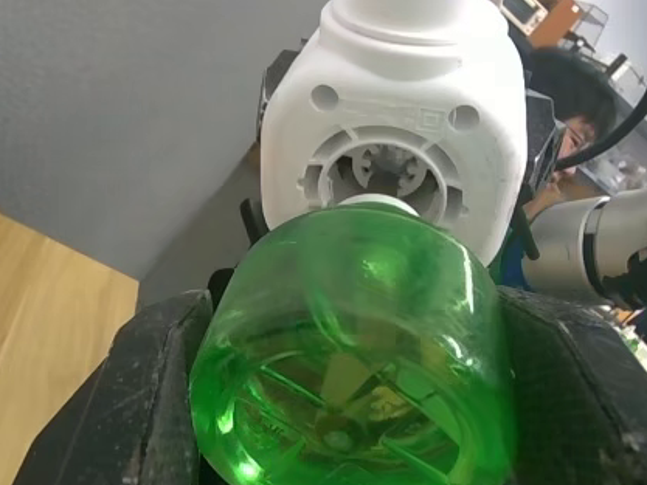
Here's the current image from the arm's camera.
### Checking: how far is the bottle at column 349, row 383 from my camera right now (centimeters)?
7.9 cm

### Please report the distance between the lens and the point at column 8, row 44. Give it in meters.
0.682 m

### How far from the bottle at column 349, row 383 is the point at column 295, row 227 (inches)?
1.1 in

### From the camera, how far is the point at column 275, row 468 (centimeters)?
8.8 cm

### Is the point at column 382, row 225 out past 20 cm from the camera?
No

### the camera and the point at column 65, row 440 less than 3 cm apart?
No

